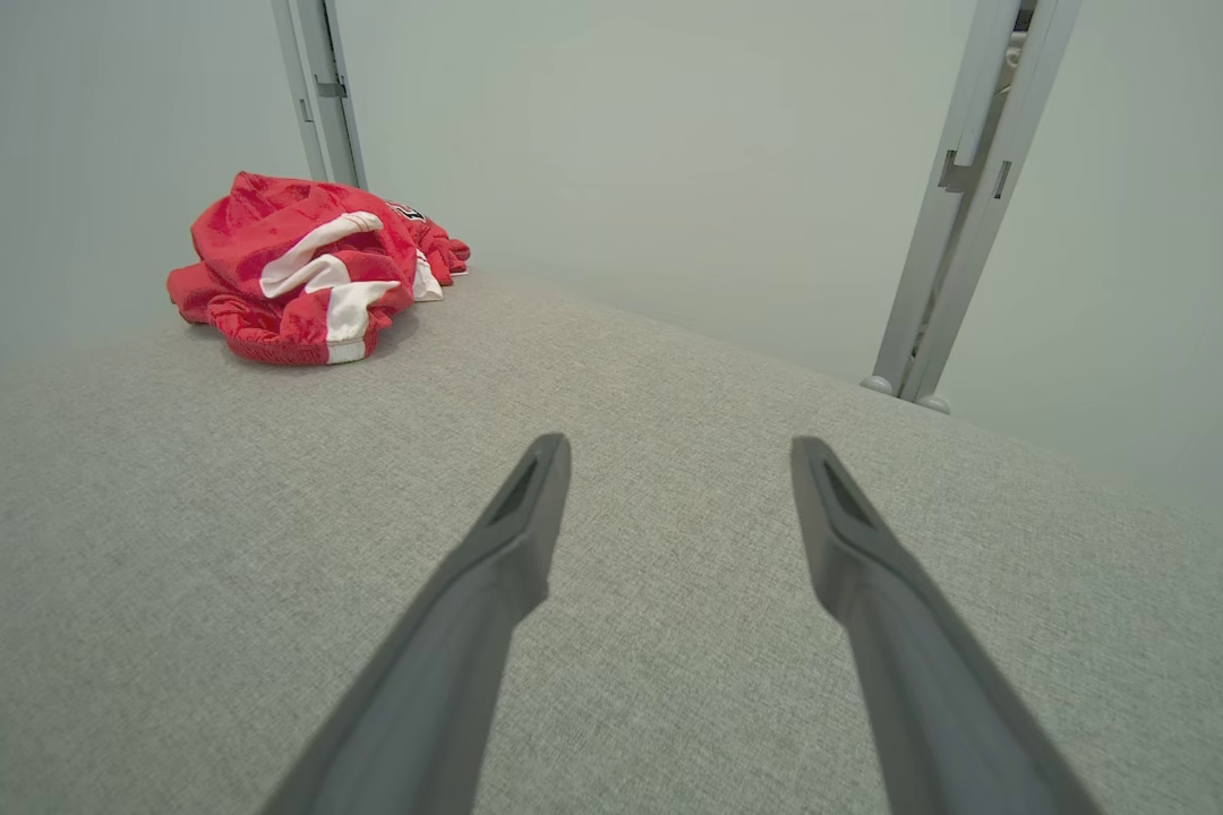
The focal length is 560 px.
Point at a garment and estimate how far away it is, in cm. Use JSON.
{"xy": [315, 267], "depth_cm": 38.1}
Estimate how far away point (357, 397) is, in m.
0.342
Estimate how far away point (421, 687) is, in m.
0.060
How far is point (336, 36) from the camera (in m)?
0.912
